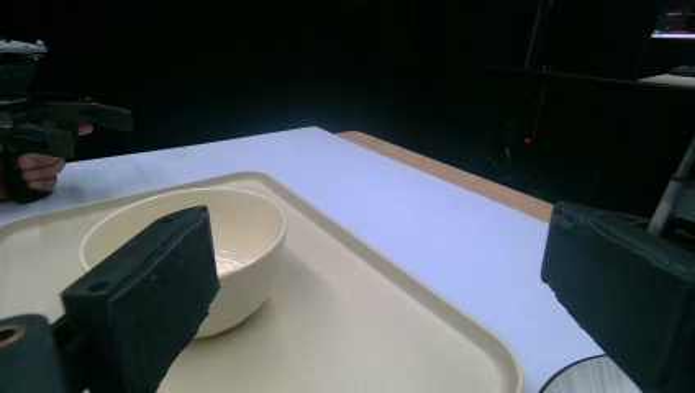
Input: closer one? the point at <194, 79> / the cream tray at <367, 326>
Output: The cream tray at <367, 326>
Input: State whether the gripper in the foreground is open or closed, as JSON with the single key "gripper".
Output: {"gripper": "open"}
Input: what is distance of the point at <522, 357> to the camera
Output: 226 millimetres
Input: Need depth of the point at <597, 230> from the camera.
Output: 74 millimetres
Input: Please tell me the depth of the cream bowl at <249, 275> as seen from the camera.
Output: 199 millimetres
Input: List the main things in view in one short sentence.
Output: A cream bowl on a cream tray, part of a round dark-rimmed item, a white table, and a hand holding a black device are in view.
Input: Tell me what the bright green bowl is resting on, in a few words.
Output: The bowl is cream, not green; it's on a tray.
